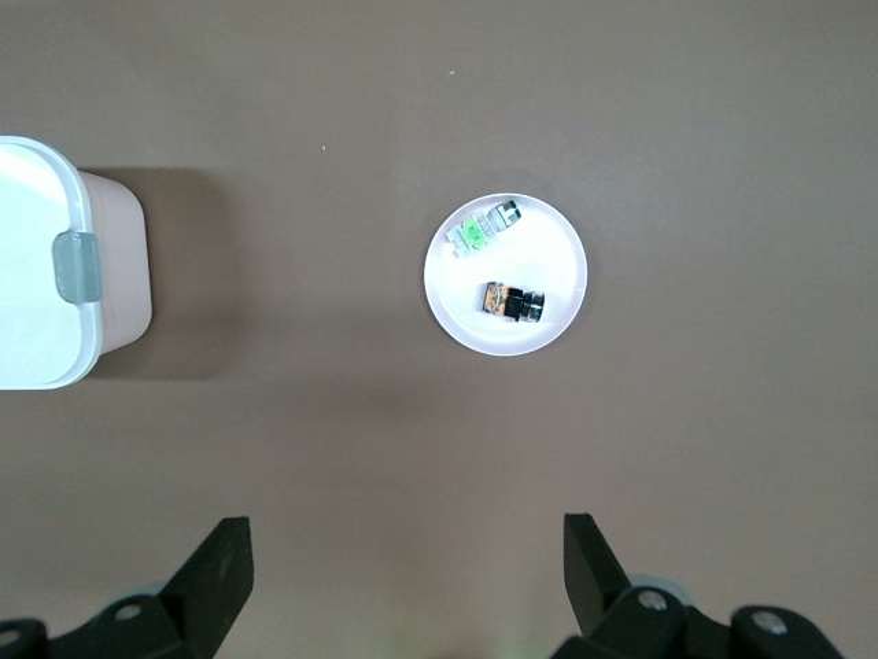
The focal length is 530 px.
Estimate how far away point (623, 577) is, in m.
0.114
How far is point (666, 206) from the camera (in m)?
0.597
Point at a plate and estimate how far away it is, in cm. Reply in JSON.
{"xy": [538, 254], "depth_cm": 61.2}
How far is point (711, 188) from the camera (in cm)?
59.0
